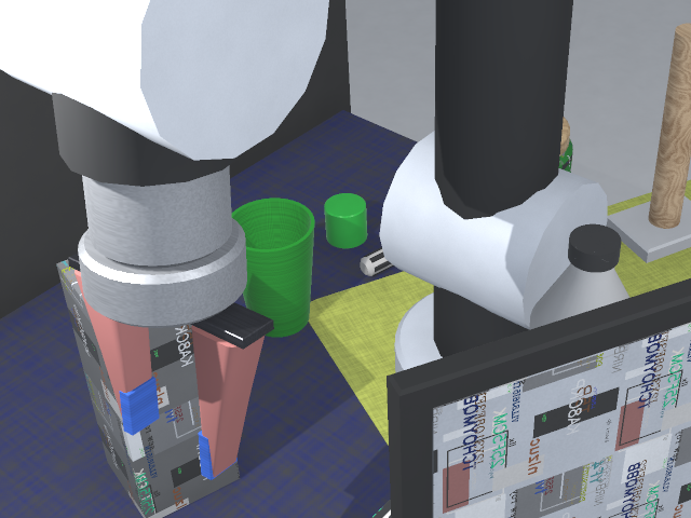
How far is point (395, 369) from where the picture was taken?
89.6 cm

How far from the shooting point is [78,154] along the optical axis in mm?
496

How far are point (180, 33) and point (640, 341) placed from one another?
0.22m

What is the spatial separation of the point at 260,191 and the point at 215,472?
1.797 ft

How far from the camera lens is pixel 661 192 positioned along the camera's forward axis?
988 mm

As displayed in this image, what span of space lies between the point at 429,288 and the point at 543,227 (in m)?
0.25

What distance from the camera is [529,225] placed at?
0.74 metres

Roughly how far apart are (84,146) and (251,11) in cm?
9.4

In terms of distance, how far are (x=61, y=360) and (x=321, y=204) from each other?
29.0cm

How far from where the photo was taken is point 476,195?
752 mm

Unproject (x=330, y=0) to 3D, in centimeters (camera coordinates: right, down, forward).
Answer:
(-1.4, -25.4, 113.5)

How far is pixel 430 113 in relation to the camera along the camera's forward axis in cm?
277.7

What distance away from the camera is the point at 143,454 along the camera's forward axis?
75.9 cm

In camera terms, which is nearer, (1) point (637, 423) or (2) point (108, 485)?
(1) point (637, 423)

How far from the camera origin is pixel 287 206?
927 mm

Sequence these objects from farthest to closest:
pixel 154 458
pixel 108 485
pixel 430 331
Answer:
1. pixel 430 331
2. pixel 108 485
3. pixel 154 458

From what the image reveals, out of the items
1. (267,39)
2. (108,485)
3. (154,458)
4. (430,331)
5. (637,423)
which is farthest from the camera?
(430,331)

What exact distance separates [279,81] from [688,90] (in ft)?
1.74

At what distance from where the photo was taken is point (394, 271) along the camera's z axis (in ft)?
3.29

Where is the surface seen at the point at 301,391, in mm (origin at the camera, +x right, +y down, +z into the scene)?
(-34, 102, 893)

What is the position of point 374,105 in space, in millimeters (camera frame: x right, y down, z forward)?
(70, -376, 2821)
